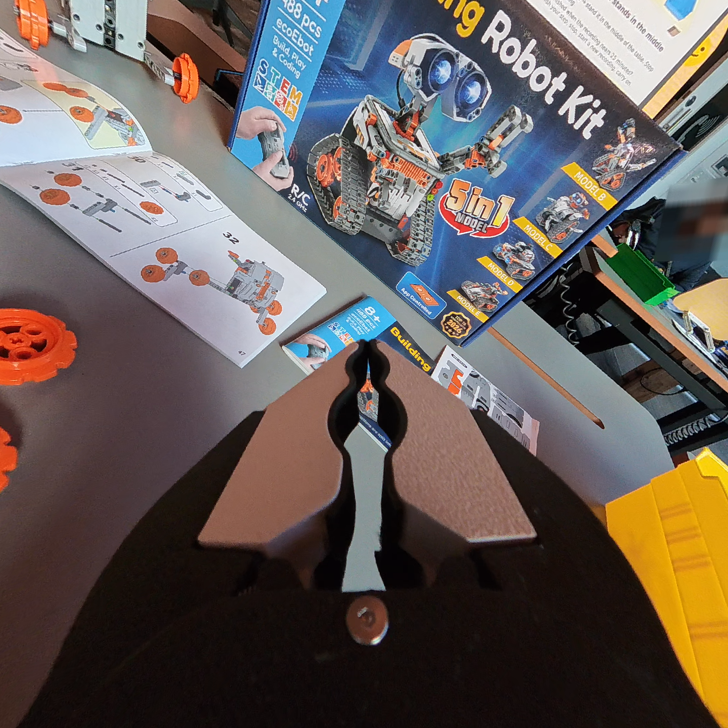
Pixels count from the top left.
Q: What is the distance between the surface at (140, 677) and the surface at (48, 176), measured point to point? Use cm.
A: 29.6
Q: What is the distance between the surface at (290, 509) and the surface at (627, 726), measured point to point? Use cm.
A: 5.6
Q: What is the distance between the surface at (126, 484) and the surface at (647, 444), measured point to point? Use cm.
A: 62.8
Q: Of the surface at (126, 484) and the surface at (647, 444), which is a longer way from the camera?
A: surface at (647, 444)
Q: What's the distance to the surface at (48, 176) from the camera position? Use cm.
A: 23.1
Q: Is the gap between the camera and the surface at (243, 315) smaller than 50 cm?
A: yes
